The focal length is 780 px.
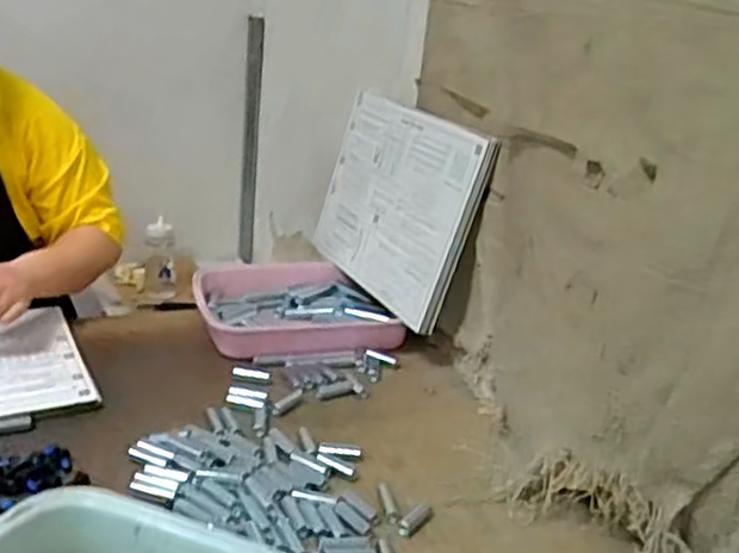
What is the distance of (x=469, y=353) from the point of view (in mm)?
1112

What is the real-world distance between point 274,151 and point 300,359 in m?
1.068

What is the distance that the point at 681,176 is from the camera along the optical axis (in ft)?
2.281

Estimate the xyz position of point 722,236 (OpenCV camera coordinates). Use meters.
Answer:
(0.300, -0.034, 0.661)

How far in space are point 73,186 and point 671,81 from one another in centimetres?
88.8

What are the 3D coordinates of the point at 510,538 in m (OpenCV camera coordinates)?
(0.146, 0.271, 0.806)

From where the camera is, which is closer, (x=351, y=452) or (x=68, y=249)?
(x=351, y=452)

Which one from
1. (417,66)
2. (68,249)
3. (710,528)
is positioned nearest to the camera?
(710,528)

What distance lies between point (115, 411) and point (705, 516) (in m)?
0.669

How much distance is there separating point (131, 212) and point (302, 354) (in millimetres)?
1328

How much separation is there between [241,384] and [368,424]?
0.602 feet

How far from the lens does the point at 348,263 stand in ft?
4.323

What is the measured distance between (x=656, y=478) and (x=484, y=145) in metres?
0.495

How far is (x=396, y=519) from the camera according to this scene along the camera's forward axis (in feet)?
2.648

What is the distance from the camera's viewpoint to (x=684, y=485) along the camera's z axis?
732 millimetres

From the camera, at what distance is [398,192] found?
1212 millimetres

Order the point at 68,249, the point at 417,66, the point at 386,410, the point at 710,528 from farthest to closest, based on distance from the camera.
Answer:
1. the point at 417,66
2. the point at 68,249
3. the point at 386,410
4. the point at 710,528

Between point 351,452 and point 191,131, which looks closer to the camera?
point 351,452

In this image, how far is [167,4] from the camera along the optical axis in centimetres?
210.5

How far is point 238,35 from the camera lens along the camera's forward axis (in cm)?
211.1

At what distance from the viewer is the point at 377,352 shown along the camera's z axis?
3.797ft

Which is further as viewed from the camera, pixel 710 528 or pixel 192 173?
pixel 192 173

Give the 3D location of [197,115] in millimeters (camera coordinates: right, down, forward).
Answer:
(-485, -455, 2194)
